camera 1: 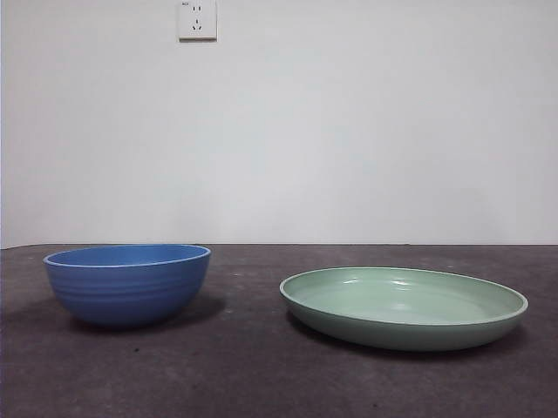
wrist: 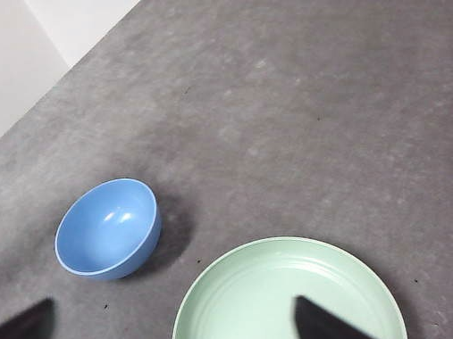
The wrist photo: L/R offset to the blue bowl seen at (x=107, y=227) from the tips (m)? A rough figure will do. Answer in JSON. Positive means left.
{"left_m": 0.09}
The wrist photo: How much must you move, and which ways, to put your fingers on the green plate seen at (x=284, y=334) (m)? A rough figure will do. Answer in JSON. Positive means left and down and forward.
{"left_m": -0.10, "down_m": 0.17, "forward_m": 0.20}
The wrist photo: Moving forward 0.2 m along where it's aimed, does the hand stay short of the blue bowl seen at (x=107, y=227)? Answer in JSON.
{"answer": true}
